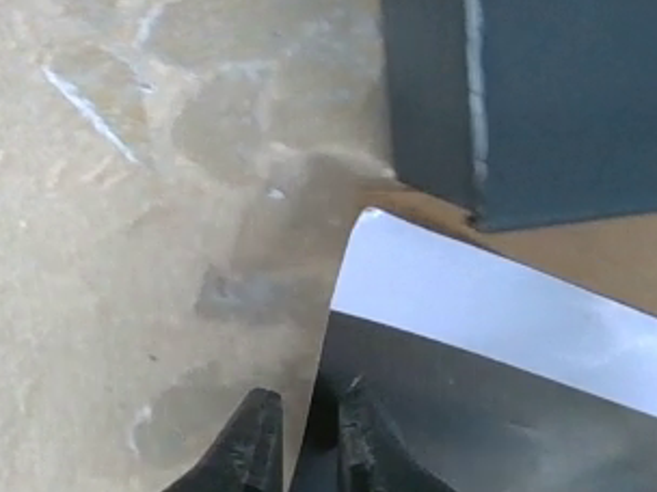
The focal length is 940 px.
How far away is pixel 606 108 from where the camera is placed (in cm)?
11.5

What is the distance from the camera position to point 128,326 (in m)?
0.153

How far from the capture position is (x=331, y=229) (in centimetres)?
15.7

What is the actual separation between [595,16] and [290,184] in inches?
2.30

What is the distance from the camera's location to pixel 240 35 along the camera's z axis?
0.149 m

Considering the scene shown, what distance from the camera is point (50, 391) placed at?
0.499ft

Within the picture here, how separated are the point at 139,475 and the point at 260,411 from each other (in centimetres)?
3.9

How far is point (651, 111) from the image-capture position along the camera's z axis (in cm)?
11.6

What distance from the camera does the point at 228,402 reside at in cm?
15.8

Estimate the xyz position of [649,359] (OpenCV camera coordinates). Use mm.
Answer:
(57, 20, 166)

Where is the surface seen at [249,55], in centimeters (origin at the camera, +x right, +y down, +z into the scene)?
(-1.2, -3.0, 15.0)

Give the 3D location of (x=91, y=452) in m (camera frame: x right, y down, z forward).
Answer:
(-0.040, 0.035, 0.155)

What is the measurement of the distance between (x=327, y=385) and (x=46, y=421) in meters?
0.047

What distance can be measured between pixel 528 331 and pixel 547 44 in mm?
62

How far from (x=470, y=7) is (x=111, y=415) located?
0.290 feet

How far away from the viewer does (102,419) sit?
0.154 metres

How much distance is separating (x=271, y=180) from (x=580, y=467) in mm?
75

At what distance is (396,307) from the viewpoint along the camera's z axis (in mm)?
155
